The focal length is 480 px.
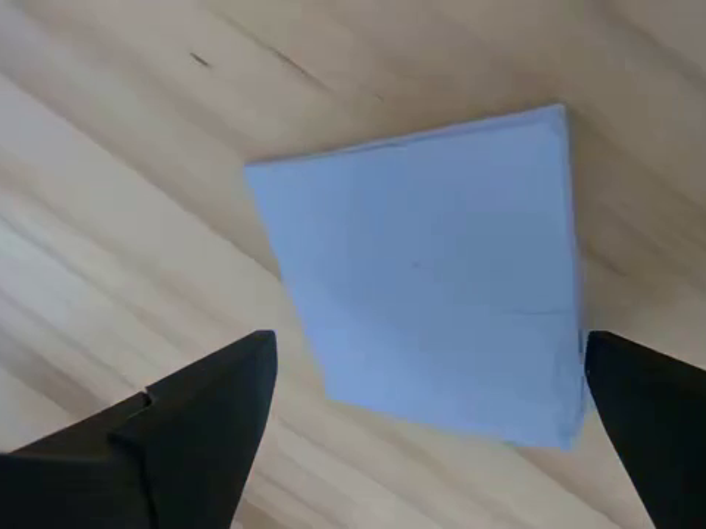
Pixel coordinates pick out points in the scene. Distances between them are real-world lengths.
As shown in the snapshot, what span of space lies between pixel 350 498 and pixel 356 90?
0.521 ft

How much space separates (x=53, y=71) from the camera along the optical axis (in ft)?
0.481

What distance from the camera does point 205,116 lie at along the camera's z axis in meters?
0.137

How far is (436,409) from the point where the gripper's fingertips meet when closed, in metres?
0.046

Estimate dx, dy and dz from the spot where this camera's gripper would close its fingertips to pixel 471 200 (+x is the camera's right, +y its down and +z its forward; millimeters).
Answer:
(8, -34, 3)

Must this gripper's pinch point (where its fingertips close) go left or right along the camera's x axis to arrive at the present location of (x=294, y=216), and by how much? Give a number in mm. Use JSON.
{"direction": "left", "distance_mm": 36}

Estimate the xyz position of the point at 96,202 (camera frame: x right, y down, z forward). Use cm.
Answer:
(-8.5, -2.1, 16.6)

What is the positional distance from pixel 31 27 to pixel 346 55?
94 millimetres

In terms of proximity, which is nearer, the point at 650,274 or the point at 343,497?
the point at 650,274

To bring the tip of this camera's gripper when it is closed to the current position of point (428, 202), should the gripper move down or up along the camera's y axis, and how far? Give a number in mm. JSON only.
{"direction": "up", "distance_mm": 35}

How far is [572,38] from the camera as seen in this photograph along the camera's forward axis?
0.096 metres

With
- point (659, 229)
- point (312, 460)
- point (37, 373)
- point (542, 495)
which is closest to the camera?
point (659, 229)

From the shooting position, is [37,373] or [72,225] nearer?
[72,225]

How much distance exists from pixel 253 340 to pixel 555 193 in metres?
0.072

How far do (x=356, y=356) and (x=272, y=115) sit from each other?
0.075m

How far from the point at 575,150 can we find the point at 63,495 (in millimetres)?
110

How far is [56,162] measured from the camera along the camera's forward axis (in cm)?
16.3

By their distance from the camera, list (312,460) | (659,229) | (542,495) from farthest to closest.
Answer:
(312,460) > (542,495) > (659,229)

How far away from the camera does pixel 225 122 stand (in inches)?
5.32

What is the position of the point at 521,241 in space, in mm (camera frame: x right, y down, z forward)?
(40, -5, 110)

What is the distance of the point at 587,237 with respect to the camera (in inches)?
4.52

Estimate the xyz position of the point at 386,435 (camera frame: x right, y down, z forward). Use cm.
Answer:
(1.2, 6.2, 17.0)

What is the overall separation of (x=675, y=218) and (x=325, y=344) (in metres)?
0.104

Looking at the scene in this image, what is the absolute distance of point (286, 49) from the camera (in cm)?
12.0

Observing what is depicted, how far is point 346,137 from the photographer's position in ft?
0.416

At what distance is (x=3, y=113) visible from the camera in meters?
0.161

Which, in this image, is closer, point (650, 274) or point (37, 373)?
point (650, 274)
